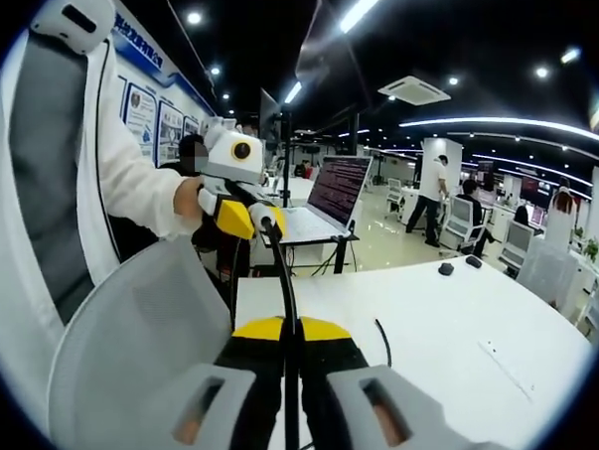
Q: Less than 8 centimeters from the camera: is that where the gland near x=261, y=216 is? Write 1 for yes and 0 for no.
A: 0
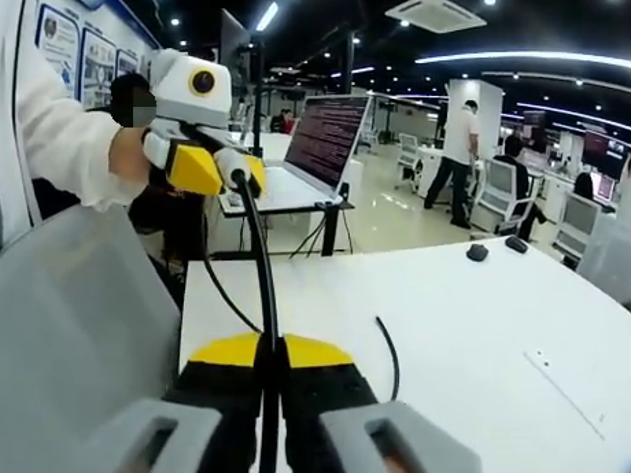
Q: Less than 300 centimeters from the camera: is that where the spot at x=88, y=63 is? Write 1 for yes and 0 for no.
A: 1
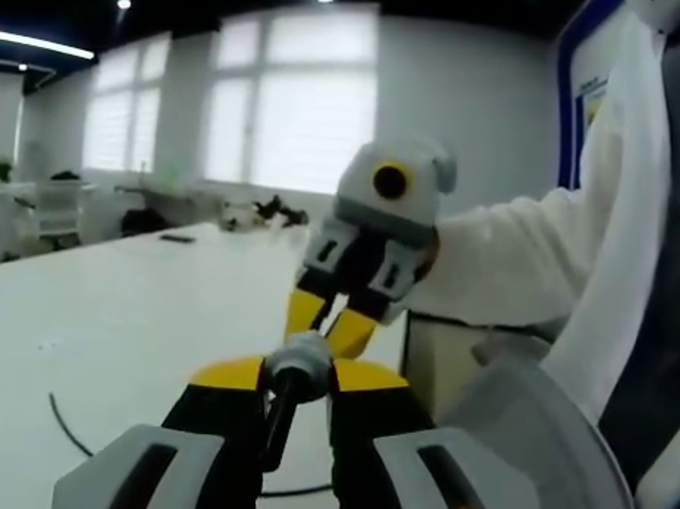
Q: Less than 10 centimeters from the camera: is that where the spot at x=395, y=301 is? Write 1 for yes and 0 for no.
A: 0
